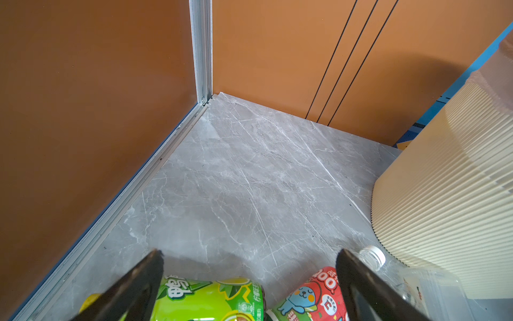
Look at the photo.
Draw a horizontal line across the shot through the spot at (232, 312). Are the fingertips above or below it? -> above
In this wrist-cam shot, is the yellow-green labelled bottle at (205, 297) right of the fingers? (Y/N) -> N
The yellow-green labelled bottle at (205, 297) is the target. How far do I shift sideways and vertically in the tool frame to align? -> left by 0.050 m, down by 0.139 m
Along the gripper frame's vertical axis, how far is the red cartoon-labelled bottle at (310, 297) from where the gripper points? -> down by 0.161 m
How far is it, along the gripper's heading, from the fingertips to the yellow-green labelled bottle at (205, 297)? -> 0.057 m
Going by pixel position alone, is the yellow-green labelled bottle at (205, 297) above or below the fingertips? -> below
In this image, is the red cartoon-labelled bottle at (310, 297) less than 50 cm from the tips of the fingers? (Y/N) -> Y
